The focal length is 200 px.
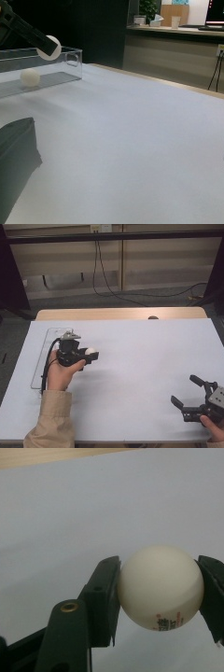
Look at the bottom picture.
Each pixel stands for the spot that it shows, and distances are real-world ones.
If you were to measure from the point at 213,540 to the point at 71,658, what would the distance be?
0.254m

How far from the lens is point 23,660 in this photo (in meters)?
0.066

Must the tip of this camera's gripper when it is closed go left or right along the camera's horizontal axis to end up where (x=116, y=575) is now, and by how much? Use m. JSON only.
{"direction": "left", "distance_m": 0.023}

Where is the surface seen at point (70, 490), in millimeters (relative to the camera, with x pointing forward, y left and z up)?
(273, 53, 91)

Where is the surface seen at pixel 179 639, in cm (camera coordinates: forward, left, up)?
(18.0, -6.2, -7.4)

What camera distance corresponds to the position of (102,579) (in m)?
0.082

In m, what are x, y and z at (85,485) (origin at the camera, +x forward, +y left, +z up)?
(0.282, 0.035, 0.101)

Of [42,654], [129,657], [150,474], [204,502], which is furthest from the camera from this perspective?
[150,474]

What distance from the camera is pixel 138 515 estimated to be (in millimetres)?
263

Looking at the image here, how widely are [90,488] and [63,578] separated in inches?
5.46

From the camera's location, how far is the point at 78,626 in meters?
0.062

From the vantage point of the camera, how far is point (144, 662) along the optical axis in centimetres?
16.7

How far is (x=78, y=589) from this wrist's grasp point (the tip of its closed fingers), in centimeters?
10.5

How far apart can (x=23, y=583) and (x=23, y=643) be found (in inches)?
5.50

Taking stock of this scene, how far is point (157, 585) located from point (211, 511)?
0.272 metres

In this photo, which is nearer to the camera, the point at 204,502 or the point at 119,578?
the point at 119,578

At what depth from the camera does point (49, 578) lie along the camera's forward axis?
202mm

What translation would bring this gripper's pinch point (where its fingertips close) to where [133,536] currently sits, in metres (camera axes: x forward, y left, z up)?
(0.132, -0.002, 0.036)

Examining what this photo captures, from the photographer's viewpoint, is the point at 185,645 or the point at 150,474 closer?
the point at 185,645

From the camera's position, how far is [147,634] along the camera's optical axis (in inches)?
7.10

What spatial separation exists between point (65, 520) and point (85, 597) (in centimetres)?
18.5

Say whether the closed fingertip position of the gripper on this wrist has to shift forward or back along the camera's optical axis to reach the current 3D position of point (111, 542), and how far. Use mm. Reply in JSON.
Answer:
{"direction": "forward", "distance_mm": 123}

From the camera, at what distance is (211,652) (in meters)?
0.176

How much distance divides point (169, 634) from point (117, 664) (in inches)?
2.08

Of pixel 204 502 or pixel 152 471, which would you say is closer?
pixel 204 502

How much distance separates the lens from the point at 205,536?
257 millimetres

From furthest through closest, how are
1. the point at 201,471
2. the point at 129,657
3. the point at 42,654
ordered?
the point at 201,471 > the point at 129,657 > the point at 42,654
